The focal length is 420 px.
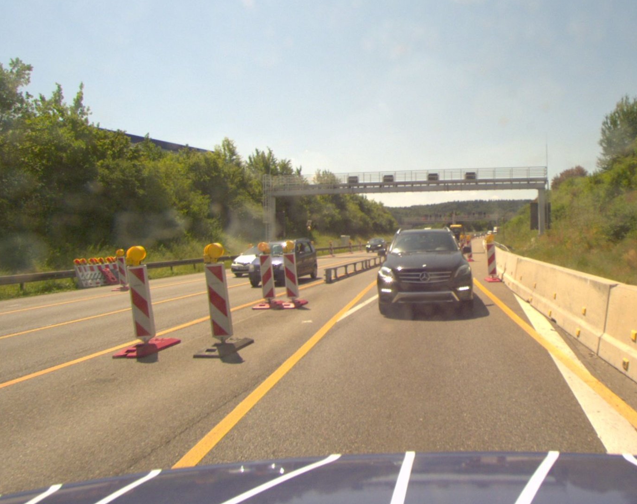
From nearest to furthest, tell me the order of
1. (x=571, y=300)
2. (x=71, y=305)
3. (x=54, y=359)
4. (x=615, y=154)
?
1. (x=571, y=300)
2. (x=54, y=359)
3. (x=71, y=305)
4. (x=615, y=154)

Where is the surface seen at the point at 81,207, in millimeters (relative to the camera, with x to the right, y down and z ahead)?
(-13363, -2678, 28799)

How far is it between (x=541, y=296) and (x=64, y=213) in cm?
2800

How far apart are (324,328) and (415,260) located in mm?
2411

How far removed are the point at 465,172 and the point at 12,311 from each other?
31.9m

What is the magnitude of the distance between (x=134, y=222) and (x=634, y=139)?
131 feet

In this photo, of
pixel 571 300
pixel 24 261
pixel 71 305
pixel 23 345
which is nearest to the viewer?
pixel 571 300

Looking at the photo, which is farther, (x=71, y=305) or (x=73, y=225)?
(x=73, y=225)

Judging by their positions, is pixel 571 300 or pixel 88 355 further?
pixel 88 355

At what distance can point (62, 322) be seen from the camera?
38.2 ft

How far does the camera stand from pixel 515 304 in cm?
908

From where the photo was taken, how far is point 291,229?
54.0 meters

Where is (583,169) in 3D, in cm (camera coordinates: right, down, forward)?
(4923, -1522, 6945)

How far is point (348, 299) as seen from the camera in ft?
38.8

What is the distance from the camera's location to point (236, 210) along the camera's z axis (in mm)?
43693

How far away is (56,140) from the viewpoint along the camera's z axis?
26.6 m

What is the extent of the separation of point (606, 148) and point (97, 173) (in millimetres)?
38957

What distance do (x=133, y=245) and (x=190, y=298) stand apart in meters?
17.1

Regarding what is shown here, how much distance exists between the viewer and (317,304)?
1090 centimetres

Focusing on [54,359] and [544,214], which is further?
[544,214]

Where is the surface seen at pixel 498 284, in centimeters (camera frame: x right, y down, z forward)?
(589, 104, 1278)

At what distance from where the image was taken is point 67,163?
28.9 meters

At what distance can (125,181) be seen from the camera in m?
31.0
